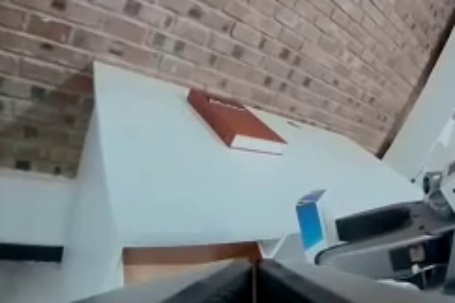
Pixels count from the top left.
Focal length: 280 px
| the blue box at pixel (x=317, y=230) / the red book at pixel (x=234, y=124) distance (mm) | 436 |
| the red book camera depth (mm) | 646 |
